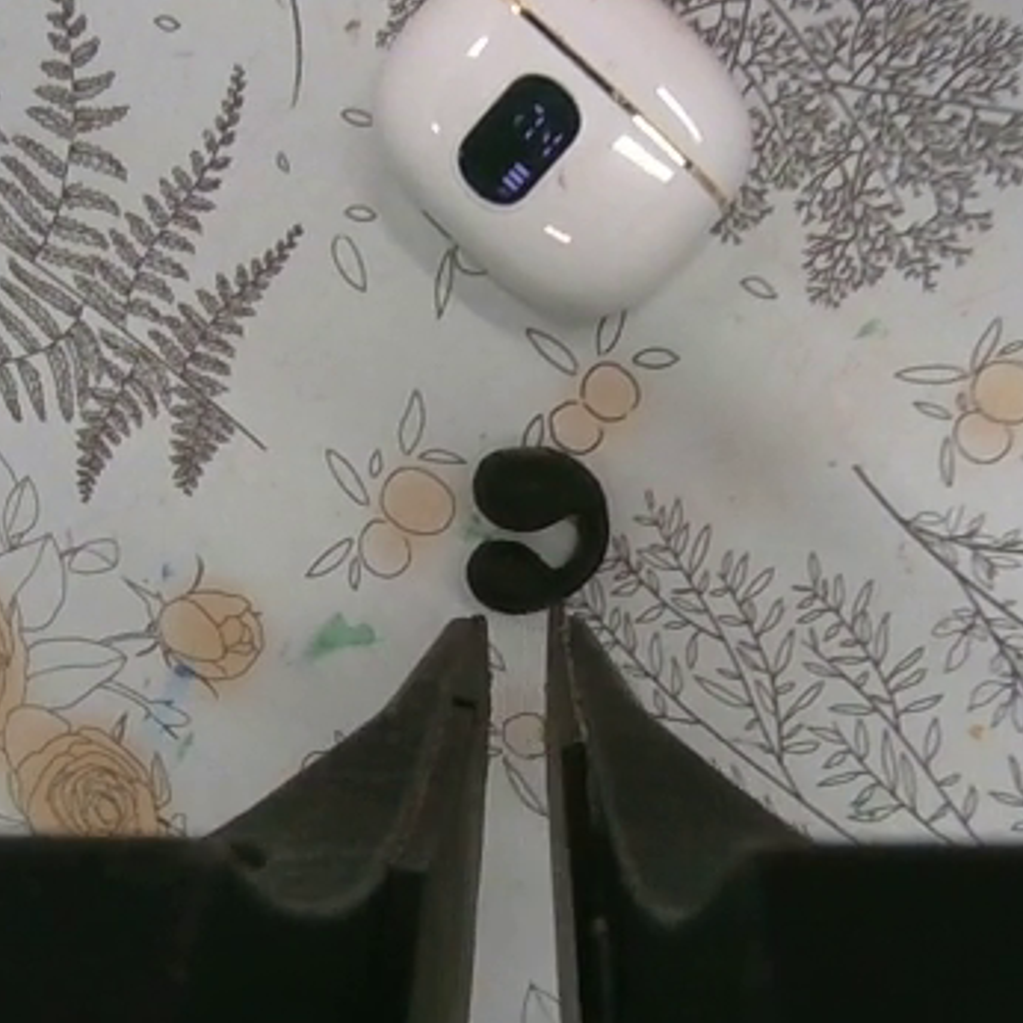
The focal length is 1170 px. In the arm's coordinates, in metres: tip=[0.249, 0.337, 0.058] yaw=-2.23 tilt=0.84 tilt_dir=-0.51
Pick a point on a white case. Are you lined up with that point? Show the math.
White case: pixel (654, 164)
Where the gripper would land if lowered straight down: (560, 601)
Error right in the image ≈ 0.016 m
Error up in the image ≈ 0.064 m
Image right, in the arm's axes = (cos(yaw), sin(yaw)) = (cos(-2.23), sin(-2.23)) = (-0.612, -0.790)
Image up, in the arm's axes = (-sin(yaw), cos(yaw)) = (0.790, -0.612)
Move = error right × image right + error up × image up = 0.016 × (-0.612, -0.790) + 0.064 × (0.790, -0.612) = (0.041, -0.052) m
Goal = tip + move = (0.249, 0.337) + (0.041, -0.052) = (0.290, 0.285) m
Distance to move = √(0.041² + (-0.052)²) = 0.066 m
Lined up (within 0.02 m)? 0.066 ≥ 0.02, so no
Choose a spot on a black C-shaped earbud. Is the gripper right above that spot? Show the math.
Black C-shaped earbud: pixel (530, 489)
Where the gripper would land if lowered straight down: (560, 601)
Error right in the image ≈ -0.005 m
Error up in the image ≈ 0.018 m
Image right, in the arm's axes = (cos(yaw), sin(yaw)) = (cos(-2.23), sin(-2.23)) = (-0.612, -0.790)
Image up, in the arm's axes = (-sin(yaw), cos(yaw)) = (0.790, -0.612)
Move = error right × image right + error up × image up = -0.005 × (-0.612, -0.790) + 0.018 × (0.790, -0.612) = (0.017, -0.007) m
Goal = tip + move = (0.249, 0.337) + (0.017, -0.007) = (0.266, 0.330) m
Distance to move = √(0.017² + (-0.007)²) = 0.018 m
Lined up (within 0.02 m)? 0.018 < 0.02, so yes
